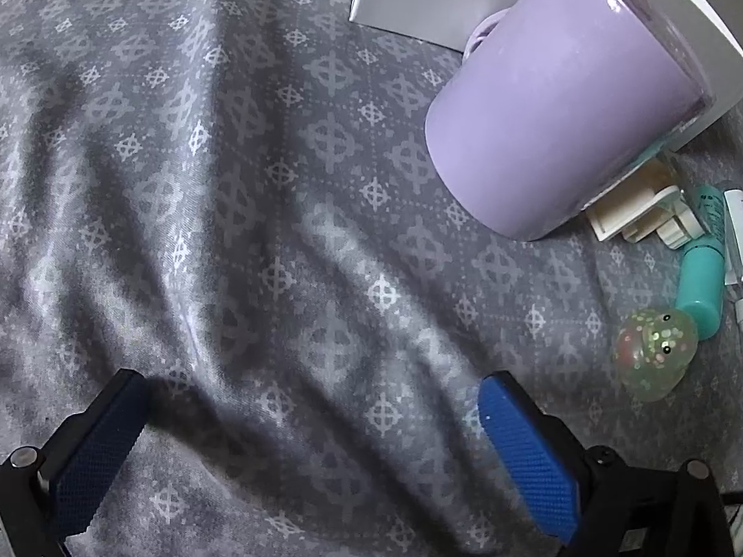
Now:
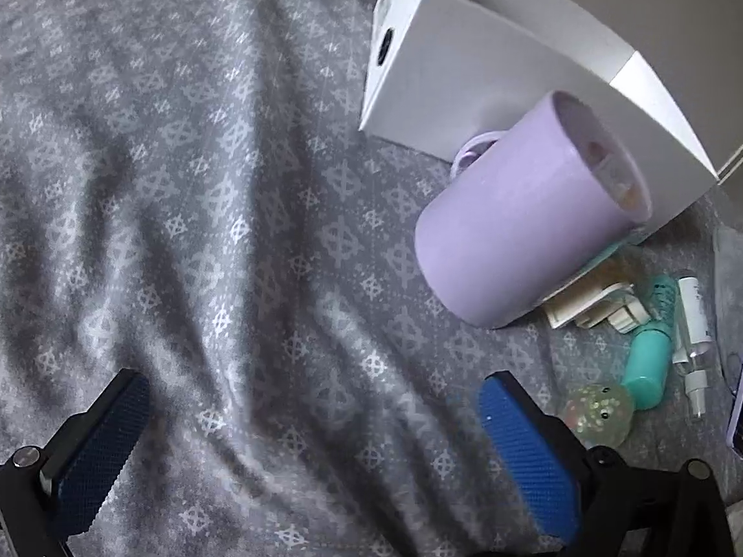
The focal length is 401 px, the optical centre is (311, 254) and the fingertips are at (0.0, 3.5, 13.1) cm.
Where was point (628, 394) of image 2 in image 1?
[691, 321]
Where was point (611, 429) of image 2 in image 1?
[672, 366]
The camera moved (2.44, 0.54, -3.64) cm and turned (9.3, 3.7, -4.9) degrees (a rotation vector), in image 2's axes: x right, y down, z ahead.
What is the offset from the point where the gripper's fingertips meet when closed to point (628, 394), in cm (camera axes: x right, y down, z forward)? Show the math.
Same point in image 1: (691, 321)
Lens distortion: too large to triangulate
Estimated depth: about 17.1 cm
Right of the camera: about 18.9 cm
Down from the camera: about 8.4 cm
Offset = (right, down, depth) - fingertips = (18.9, 8.4, 17.1) - (0.0, 3.5, 13.1) = (18.9, 4.9, 4.0) cm
Between the fingers? no
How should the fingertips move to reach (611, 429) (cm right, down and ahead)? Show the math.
Same point in image 1: (672, 366)
Lens distortion: too large to triangulate
Estimated depth: about 16.2 cm
Right of the camera: about 16.9 cm
Down from the camera: about 9.8 cm
Offset = (right, down, depth) - fingertips = (16.9, 9.8, 16.2) - (0.0, 3.5, 13.1) = (16.9, 6.3, 3.1) cm
Between the fingers? no
